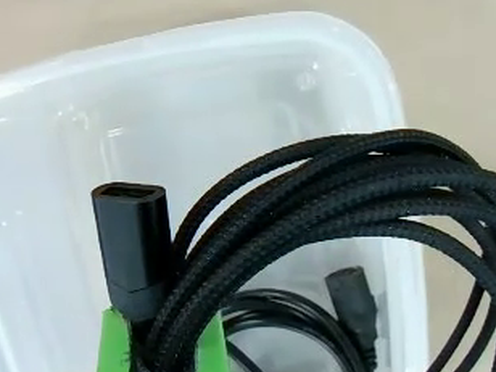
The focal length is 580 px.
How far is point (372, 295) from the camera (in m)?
0.324
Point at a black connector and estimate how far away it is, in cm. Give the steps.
Position in the image: (131, 211)
Opposite edges: (127, 184), (146, 319)
Apparent size = √((146 − 127)² + (319 − 184)²) = 136 px
True size ≈ 3.2 cm
Distance from the camera = focal length × true size / apparent size = 580 × 3.2 / 136 = 13.6 cm
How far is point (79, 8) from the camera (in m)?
0.332
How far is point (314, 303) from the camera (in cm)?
33.7
